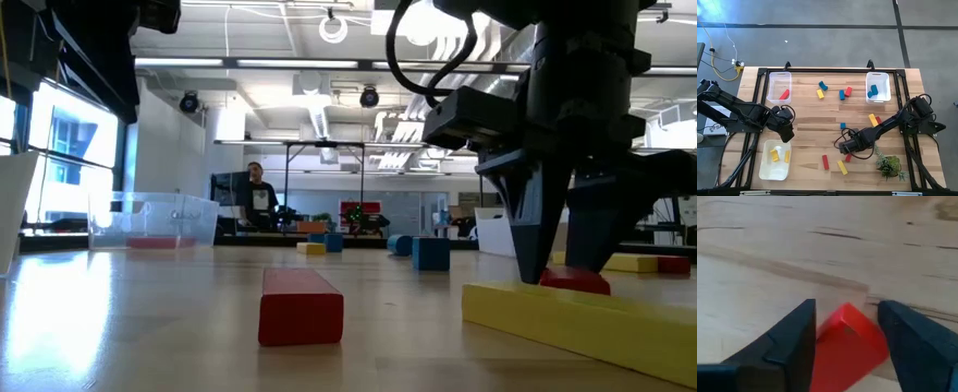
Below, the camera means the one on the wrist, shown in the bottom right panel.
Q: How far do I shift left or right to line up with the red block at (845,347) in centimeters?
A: Left 0.5 centimeters
